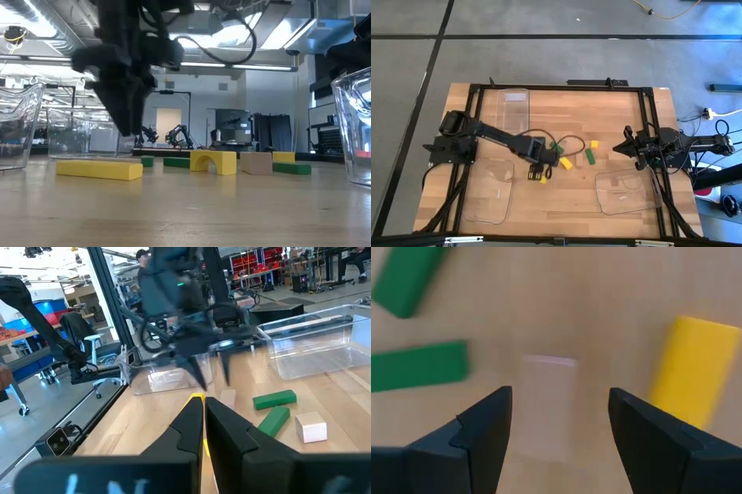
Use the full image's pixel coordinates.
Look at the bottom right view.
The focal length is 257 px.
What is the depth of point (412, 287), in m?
0.160
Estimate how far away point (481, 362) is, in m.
0.185
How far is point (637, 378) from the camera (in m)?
0.177
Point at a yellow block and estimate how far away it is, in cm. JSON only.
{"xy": [694, 370], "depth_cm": 14.8}
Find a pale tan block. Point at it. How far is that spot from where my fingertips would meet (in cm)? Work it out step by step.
Where the fingertips would meet: at (562, 398), depth ≈ 11.0 cm
Pale tan block: at (545, 395), depth ≈ 18.4 cm
Forward = object depth - fingertip depth = 18.4 - 11.0 = 7.4 cm
Right of the fingertips ≈ -0.5 cm
Down from the fingertips ≈ 1.1 cm
Total distance = √(forward² + right² + down²) = √(7.4² + (-0.5)² + 1.1²) = 7.5 cm
